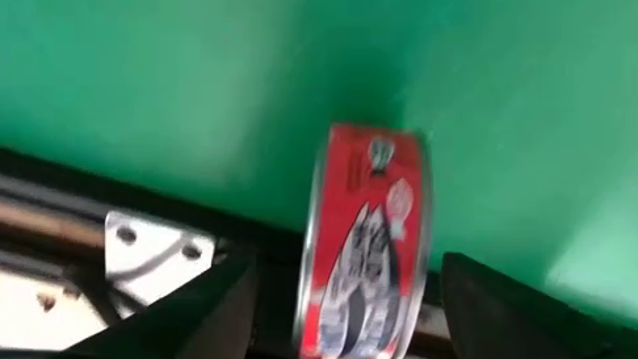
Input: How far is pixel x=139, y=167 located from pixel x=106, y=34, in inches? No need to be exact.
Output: 2 inches.
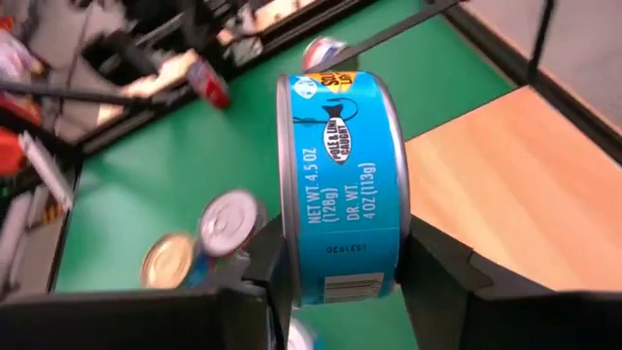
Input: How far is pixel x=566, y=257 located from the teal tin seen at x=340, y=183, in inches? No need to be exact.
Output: 10 inches.
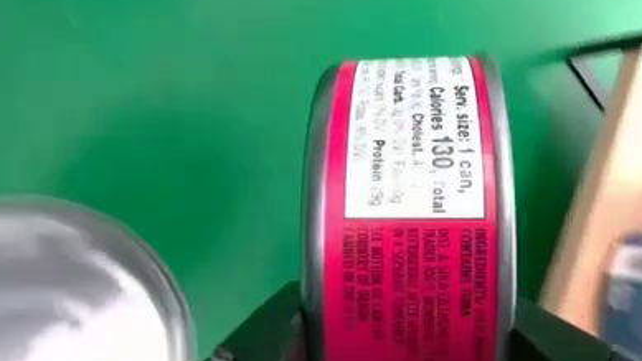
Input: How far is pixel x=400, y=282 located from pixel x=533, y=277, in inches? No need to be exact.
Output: 11 inches.
